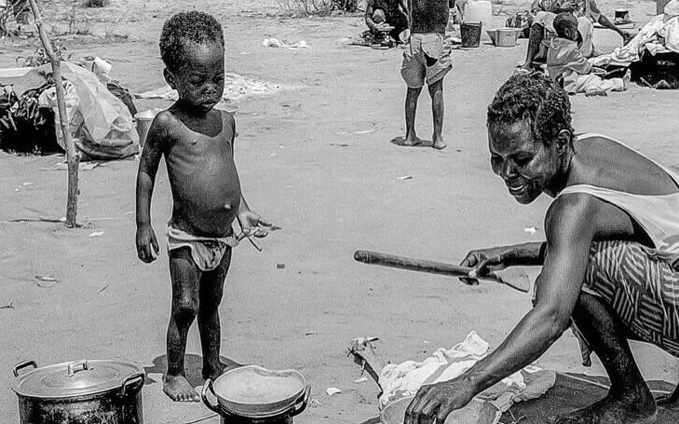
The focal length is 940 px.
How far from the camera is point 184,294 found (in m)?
3.38

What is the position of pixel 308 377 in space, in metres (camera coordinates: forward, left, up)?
(3.59, 0.12, -0.63)

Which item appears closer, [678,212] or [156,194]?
[678,212]

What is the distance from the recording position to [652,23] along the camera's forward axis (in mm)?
11533

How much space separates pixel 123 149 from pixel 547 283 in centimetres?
584

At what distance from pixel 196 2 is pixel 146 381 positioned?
77.6ft

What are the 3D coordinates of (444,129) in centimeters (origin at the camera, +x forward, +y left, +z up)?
(866, -97, 76)

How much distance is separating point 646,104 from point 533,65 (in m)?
2.04

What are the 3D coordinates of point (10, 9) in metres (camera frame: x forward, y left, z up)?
(19.81, 6.76, 4.15)

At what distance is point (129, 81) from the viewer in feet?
38.9

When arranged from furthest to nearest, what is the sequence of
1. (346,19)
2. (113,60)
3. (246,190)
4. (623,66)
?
(346,19) > (113,60) > (623,66) > (246,190)

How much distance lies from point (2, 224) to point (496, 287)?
325 cm

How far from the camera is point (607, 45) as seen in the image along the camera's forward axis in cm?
1457

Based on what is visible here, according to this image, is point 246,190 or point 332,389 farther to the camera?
point 246,190

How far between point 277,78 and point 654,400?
9.23 m

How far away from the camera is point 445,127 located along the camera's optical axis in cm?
875

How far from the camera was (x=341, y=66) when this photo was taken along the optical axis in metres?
13.3

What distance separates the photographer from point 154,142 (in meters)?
3.42

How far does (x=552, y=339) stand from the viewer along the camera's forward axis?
240cm

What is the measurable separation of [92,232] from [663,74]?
299 inches

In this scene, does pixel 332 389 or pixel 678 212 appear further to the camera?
pixel 332 389

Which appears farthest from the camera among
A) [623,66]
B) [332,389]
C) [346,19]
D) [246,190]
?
[346,19]

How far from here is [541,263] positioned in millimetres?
3094
